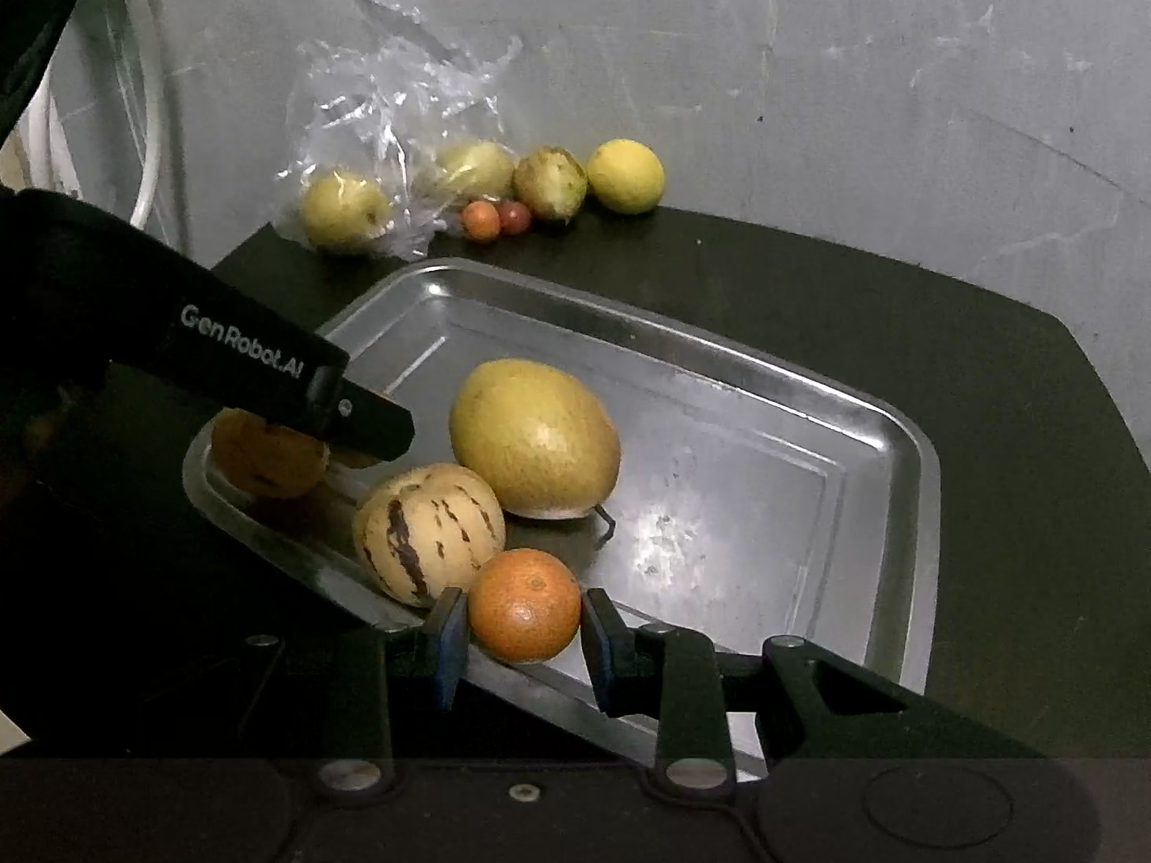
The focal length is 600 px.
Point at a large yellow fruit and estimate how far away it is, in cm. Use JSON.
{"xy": [528, 428], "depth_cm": 19.2}
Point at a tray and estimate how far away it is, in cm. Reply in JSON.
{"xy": [775, 500], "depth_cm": 23.0}
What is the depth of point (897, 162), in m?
0.335
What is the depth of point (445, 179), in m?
0.352
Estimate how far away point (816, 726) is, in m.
0.065
